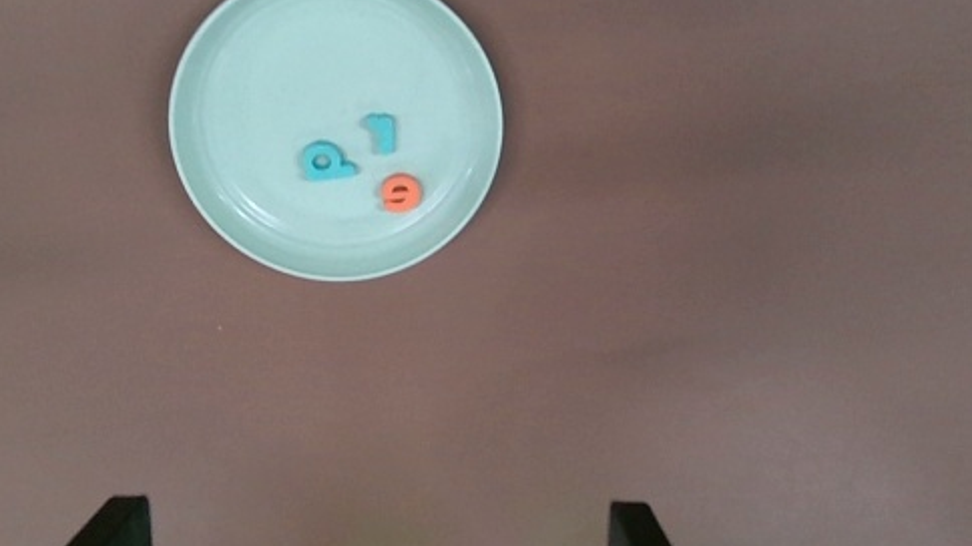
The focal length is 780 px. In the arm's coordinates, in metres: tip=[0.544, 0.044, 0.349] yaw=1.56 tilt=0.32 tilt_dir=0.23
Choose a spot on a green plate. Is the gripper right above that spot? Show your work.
Green plate: pixel (334, 87)
Spot straight below the gripper: (368, 98)
Offset right in the picture ≈ -0.020 m
Offset up in the picture ≈ 0.008 m
Picture right, in the arm's axes = (cos(yaw), sin(yaw)) = (cos(1.56), sin(1.56)) = (0.011, 1.000)
Picture up, in the arm's axes = (-sin(yaw), cos(yaw)) = (-1.000, 0.011)
Move = offset right × picture right + offset up × picture up = -0.020 × (0.011, 1.000) + 0.008 × (-1.000, 0.011) = (-0.008, -0.020) m
Goal = tip + move = (0.544, 0.044) + (-0.008, -0.020) = (0.536, 0.024) m
Length of the move = √((-0.008)² + (-0.020)²) = 0.022 m
Lined up (within 0.02 m)? 0.022 ≥ 0.02, so no
